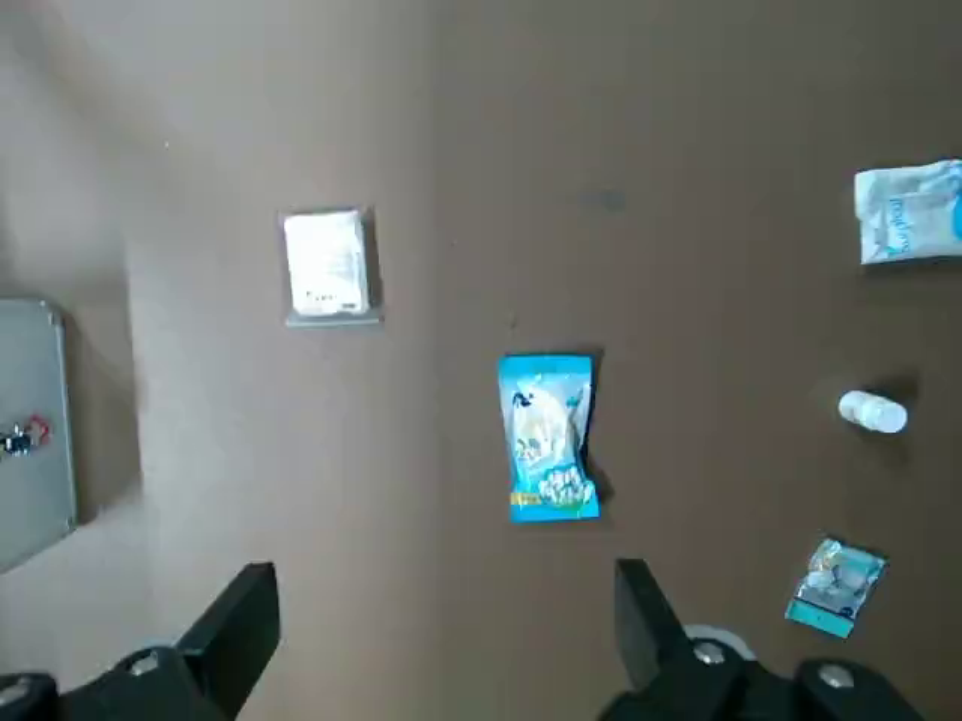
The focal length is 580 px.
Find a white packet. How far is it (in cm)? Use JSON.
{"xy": [907, 206], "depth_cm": 56.4}
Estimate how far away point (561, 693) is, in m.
0.647
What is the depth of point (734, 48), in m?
0.553
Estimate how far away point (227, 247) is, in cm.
58.5
